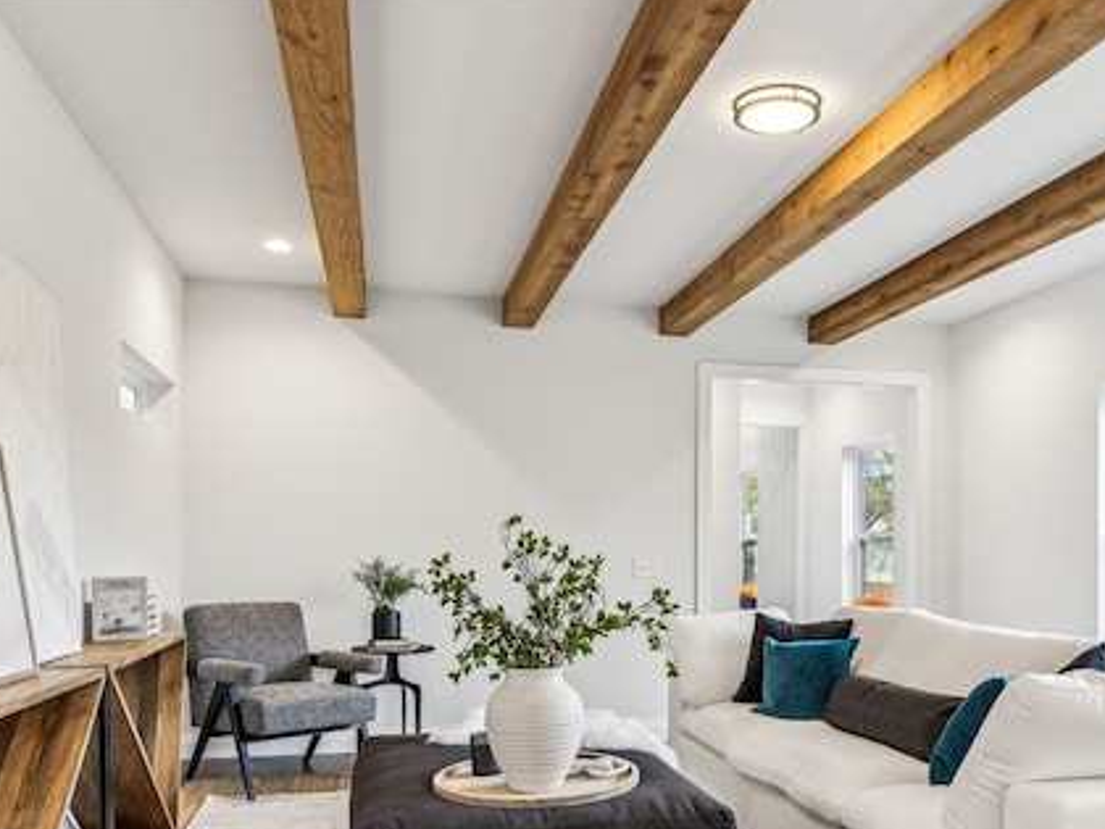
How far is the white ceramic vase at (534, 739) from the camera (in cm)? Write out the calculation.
Edge pixels: (534, 668), (535, 796)
Real span ≈ 33.4 cm
Span in pixels = √((535 − 534)² + (796 − 668)²) = 128 px
Focal length ≈ 1020 px
Distance from the camera = focal length × real span / span in pixels = 1020 × 33.4 / 128 = 266.2 cm
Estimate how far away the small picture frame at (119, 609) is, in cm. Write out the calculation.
Edge pixels: (119, 576), (119, 642)
Real span ≈ 24.2 cm
Span in pixels = 642 − 576 = 66 px
Distance from the camera = focal length × real span / span in pixels = 1020 × 24.2 / 66 = 374.0 cm
